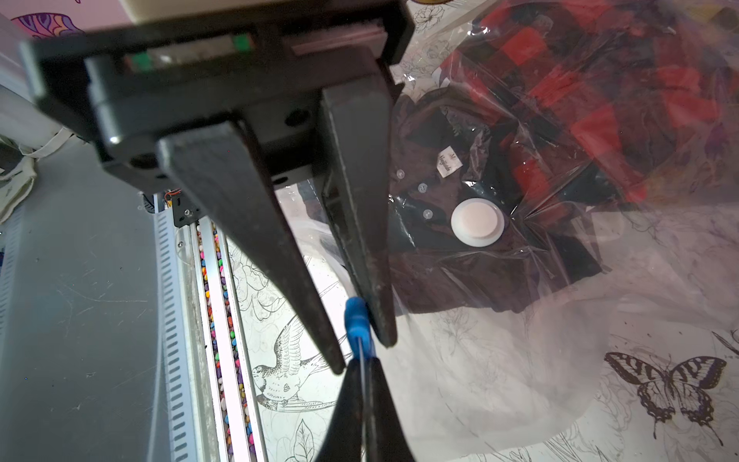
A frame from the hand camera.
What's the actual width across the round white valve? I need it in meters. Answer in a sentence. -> The estimated width of the round white valve is 0.062 m.
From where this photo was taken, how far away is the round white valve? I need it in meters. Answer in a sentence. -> The range from the camera to the round white valve is 0.328 m.
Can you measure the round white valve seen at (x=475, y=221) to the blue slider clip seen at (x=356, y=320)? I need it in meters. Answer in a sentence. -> The round white valve and the blue slider clip sit about 0.279 m from each other.
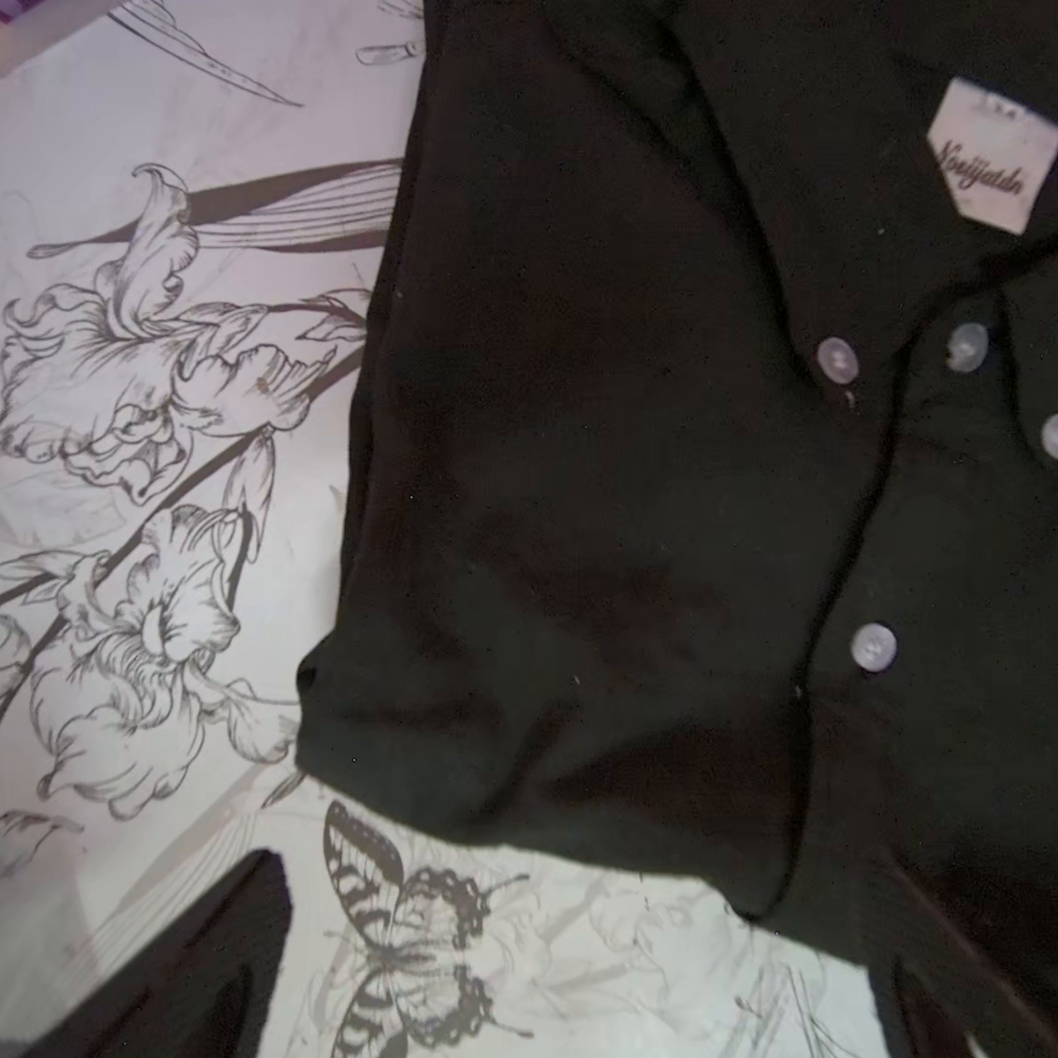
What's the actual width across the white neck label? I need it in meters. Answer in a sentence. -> The estimated width of the white neck label is 0.033 m.
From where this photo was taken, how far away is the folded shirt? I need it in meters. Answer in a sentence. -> The range from the camera to the folded shirt is 0.163 m.
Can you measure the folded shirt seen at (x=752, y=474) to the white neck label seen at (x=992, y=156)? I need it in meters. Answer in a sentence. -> The folded shirt and the white neck label sit about 0.101 m from each other.
